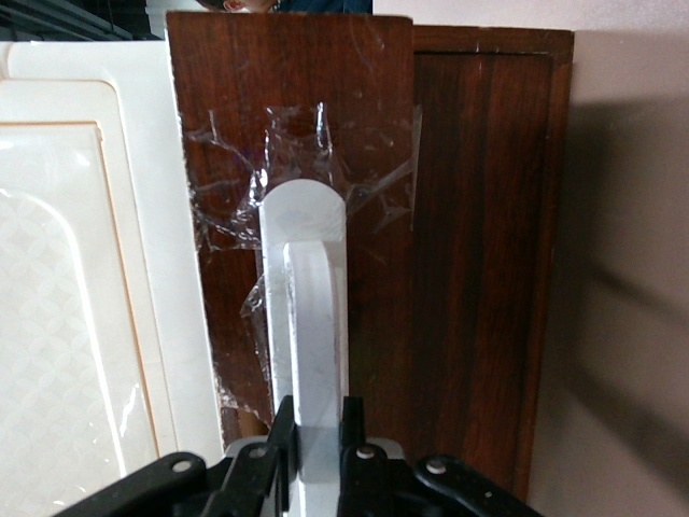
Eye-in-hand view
Of point (310,267) and point (208,371), the one farther from the camera is point (208,371).
The camera sees point (466,177) at a depth of 232 mm.
Between point (319,182) and point (509,234), the one lying at greater depth is point (509,234).
In this image, the depth of point (615,40) is roughly 199 mm.
Relative to the camera, point (181,85) sits at a depth of 133 mm.
The distance from point (319,182) to point (466,177) is 119 mm.
